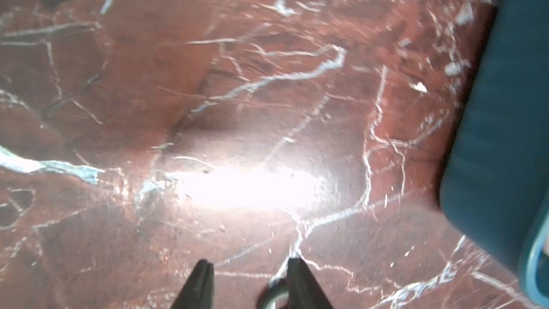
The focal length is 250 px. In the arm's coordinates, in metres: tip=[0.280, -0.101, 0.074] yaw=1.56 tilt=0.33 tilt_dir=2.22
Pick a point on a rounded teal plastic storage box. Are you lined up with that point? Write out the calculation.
Rounded teal plastic storage box: at (535, 109)
Where the gripper would land: (224, 190)
Gap right in the picture ≈ 0.161 m
Gap up in the picture ≈ 0.047 m
Picture right, in the arm's axes = (cos(yaw), sin(yaw)) = (cos(1.56), sin(1.56)) = (0.011, 1.000)
Picture up, in the arm's axes = (-sin(yaw), cos(yaw)) = (-1.000, 0.011)
Move = gap right × picture right + gap up × picture up = 0.161 × (0.011, 1.000) + 0.047 × (-1.000, 0.011) = (-0.045, 0.162) m
New position = tip + move = (0.280, -0.101) + (-0.045, 0.162) = (0.235, 0.061) m
Distance to move = √((-0.045)² + 0.162²) = 0.168 m
Lined up (within 0.02 m)? 0.168 ≥ 0.02, so no
